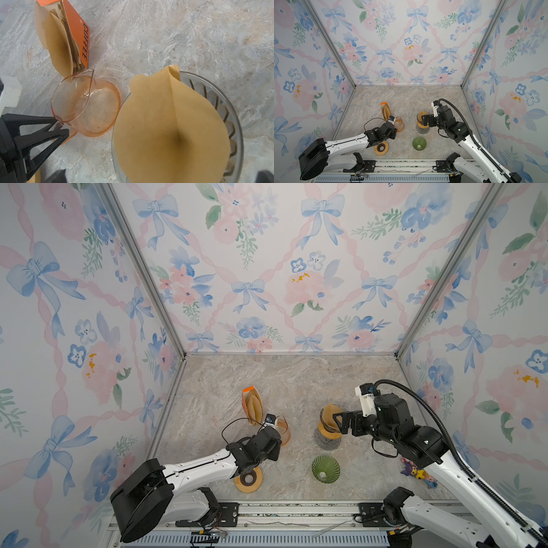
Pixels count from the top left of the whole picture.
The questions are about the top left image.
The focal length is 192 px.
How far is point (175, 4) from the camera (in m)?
0.430
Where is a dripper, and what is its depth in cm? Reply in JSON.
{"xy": [233, 113], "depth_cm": 15.1}
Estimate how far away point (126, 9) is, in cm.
46.7
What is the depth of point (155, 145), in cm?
19.6
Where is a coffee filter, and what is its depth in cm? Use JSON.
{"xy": [169, 143], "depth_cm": 21.2}
